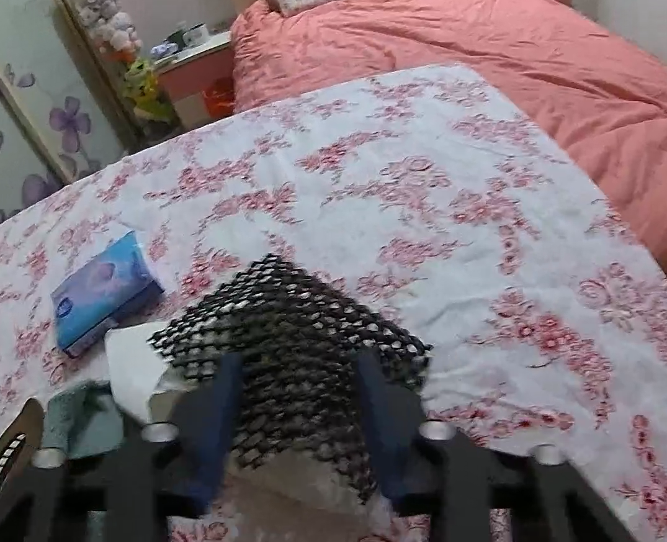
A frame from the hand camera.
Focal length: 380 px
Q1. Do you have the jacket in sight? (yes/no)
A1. no

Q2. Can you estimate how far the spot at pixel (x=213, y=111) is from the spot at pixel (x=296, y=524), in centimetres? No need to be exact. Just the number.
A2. 176

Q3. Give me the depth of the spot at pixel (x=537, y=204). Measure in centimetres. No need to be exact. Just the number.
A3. 19

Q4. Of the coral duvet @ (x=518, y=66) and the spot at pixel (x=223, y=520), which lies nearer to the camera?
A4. spot at pixel (x=223, y=520)

